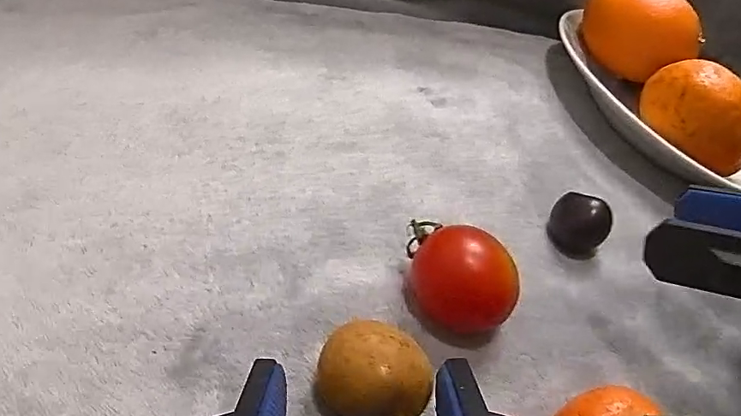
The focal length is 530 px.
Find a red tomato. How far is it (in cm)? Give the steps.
Location: (464, 277)
Edges: (413, 256), (516, 303)
Span in the image = sqrt((516 - 413)**2 + (303 - 256)**2) = 113 px
Real span ~ 3.3 cm
Depth = focal length * real span / span in the image = 530 * 3.3 / 113 = 15.5 cm
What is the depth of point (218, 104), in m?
0.20
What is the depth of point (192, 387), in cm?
12.6
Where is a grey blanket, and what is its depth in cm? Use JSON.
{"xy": [12, 235], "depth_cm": 13.8}
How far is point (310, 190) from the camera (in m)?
0.18
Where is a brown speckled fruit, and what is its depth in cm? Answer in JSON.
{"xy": [373, 378], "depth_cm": 11.9}
